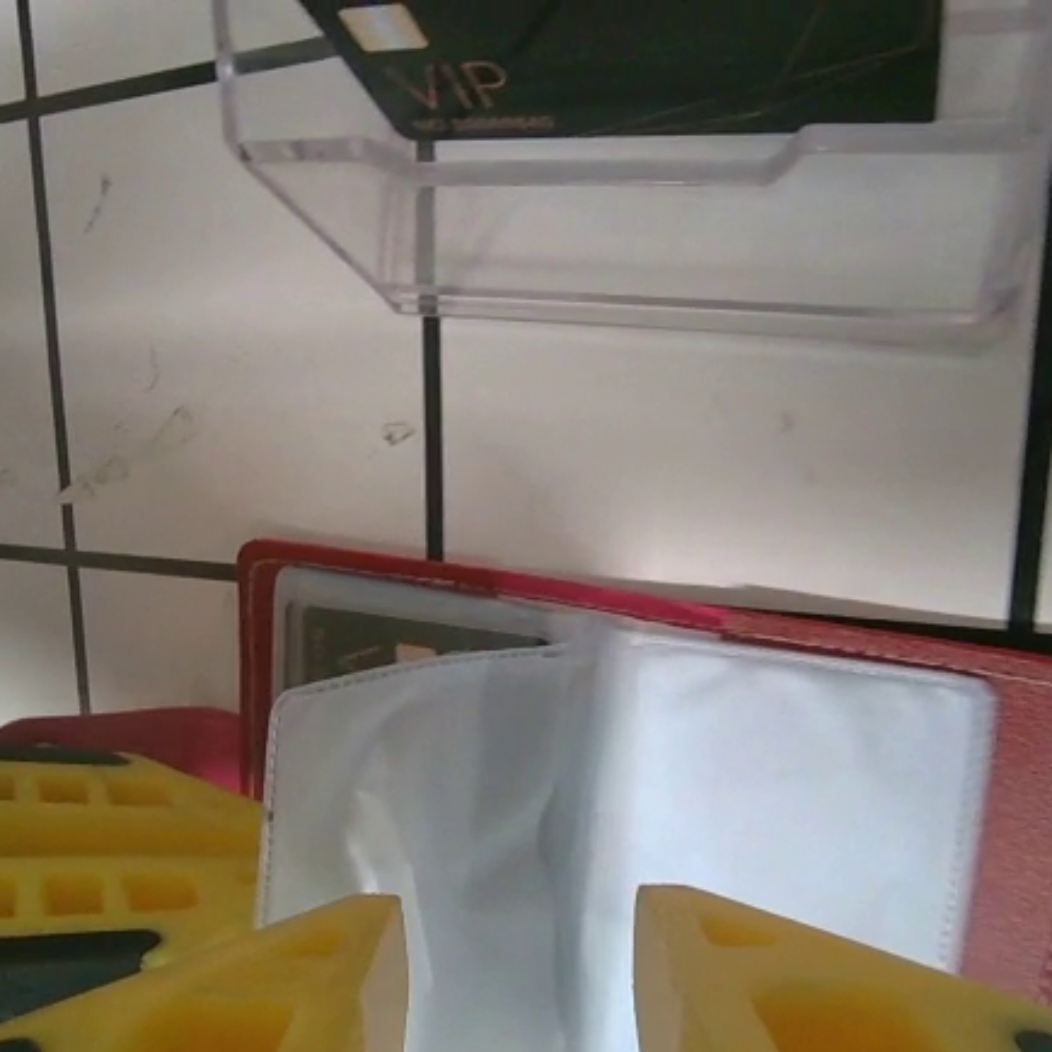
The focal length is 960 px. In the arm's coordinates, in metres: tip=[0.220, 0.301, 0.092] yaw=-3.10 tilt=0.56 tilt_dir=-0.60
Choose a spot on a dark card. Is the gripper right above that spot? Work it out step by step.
Dark card: pixel (692, 49)
Spot straight below the gripper: (726, 729)
Offset right in the picture ≈ 0.002 m
Offset up in the picture ≈ 0.100 m
Picture right, in the arm's axes = (cos(yaw), sin(yaw)) = (cos(-3.10), sin(-3.10)) = (-0.999, -0.042)
Picture up, in the arm's axes = (-sin(yaw), cos(yaw)) = (0.042, -0.999)
Move = offset right · picture right + offset up · picture up = 0.002 · (-0.999, -0.042) + 0.100 · (0.042, -0.999) = (0.002, -0.100) m
Goal = tip + move = (0.220, 0.301) + (0.002, -0.100) = (0.222, 0.201) m
Distance to move = √(0.002² + (-0.100)²) = 0.100 m
Lined up (within 0.02 m)? 0.100 ≥ 0.02, so no
